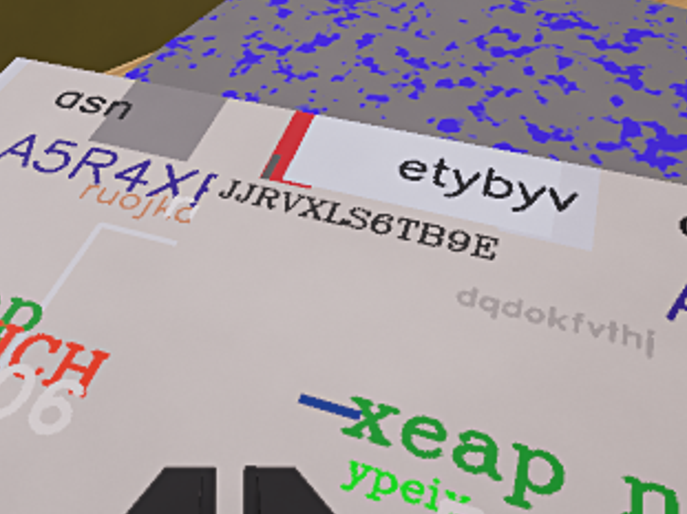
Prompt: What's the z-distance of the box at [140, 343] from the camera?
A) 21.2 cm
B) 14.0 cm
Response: A

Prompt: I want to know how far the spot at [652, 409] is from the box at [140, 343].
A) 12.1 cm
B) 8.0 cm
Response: A

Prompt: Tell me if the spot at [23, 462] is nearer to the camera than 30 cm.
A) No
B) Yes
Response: B

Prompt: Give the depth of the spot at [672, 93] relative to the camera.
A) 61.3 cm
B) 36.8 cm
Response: B

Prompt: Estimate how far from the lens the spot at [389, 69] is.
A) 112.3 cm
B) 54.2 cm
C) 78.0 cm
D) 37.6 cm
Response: D

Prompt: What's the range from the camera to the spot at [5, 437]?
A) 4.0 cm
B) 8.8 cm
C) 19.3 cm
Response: C

